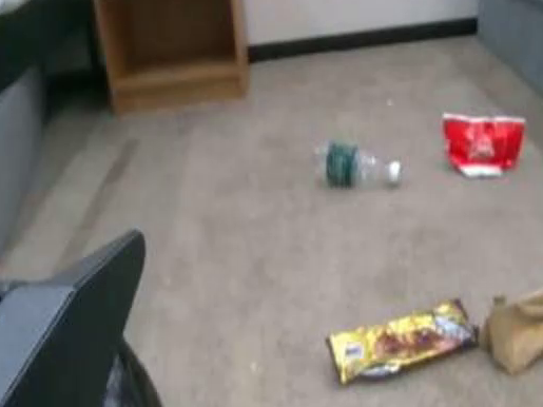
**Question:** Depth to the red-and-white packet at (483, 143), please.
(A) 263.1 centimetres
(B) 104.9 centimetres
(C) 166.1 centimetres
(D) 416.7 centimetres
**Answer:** B

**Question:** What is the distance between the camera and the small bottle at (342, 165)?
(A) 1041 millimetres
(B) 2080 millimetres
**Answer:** A

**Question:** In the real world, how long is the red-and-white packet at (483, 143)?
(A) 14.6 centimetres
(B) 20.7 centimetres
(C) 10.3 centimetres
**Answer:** A

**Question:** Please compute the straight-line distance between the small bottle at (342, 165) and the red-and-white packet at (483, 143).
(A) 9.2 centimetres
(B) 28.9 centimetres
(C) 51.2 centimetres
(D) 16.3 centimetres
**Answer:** B

